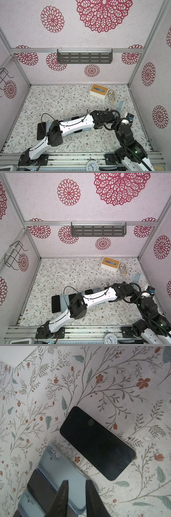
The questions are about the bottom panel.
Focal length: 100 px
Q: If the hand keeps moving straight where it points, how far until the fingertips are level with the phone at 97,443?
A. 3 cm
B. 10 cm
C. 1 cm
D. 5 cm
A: B. 10 cm
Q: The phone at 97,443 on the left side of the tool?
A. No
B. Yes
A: A. No
